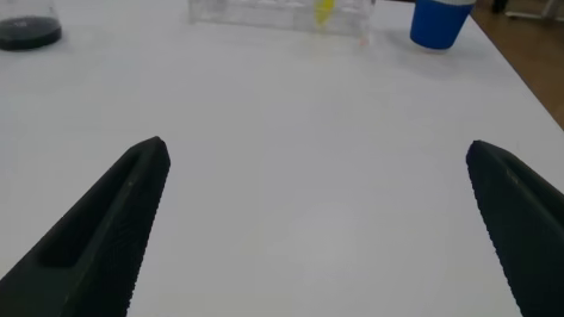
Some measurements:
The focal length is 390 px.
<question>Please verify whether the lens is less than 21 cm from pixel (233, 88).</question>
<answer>No.</answer>
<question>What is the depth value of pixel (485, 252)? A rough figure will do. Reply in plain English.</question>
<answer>The picture puts pixel (485, 252) at a depth of 28 cm.</answer>
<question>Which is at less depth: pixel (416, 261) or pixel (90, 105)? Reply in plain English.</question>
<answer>Comparing how far pixel (416, 261) and pixel (90, 105) are from the camera, the nearer is pixel (416, 261).</answer>
